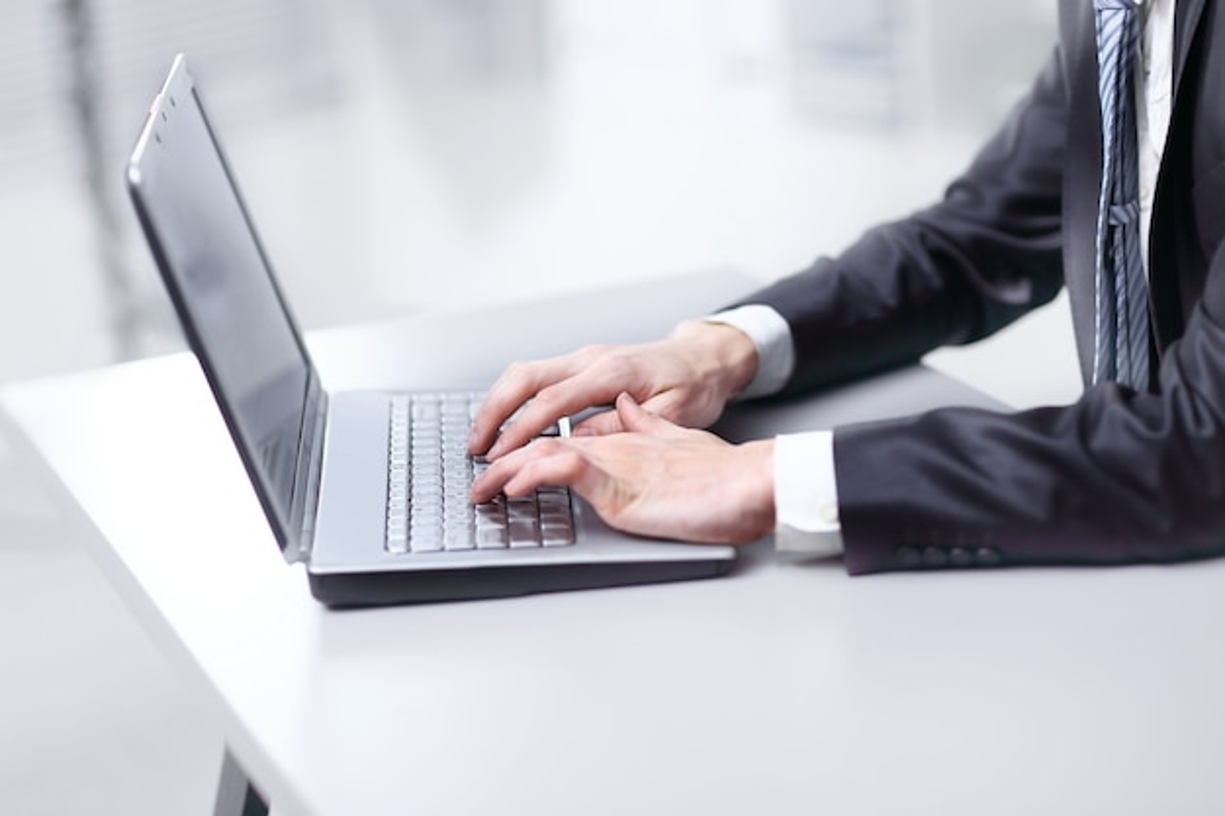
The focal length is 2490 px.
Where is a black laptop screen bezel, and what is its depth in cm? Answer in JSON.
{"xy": [155, 208], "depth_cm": 151.9}
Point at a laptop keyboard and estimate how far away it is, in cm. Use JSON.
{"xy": [449, 486], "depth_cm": 171.3}
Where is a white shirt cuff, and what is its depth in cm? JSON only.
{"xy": [807, 496], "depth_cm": 162.7}
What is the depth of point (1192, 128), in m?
1.789
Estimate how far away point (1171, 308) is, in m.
1.884
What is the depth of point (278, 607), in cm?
162.2
